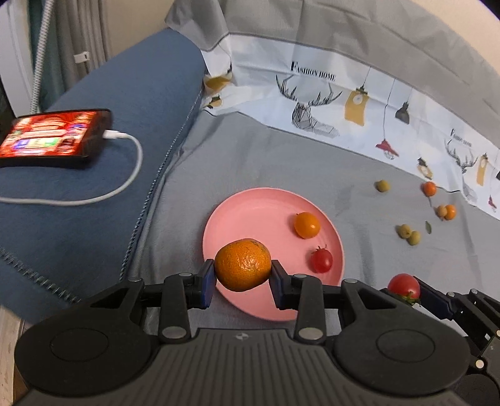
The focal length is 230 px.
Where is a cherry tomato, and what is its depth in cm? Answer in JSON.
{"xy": [322, 259], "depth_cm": 30.6}
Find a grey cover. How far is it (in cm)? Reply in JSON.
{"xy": [396, 37], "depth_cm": 39.9}
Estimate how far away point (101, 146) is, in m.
0.19
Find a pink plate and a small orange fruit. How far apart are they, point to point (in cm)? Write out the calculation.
Pink plate: pixel (261, 213), depth: about 35.4 cm
Small orange fruit: pixel (242, 264), depth: about 12.4 cm
Offset in the image plane: about 3.6 cm
Depth offset = 35.4 - 12.4 = 23.0 cm
Straight-line distance = sqrt(offset in the image plane^2 + depth offset^2) = sqrt(3.6^2 + 23.0^2) = 23.3 cm
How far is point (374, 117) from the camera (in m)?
0.56
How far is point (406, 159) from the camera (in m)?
0.52
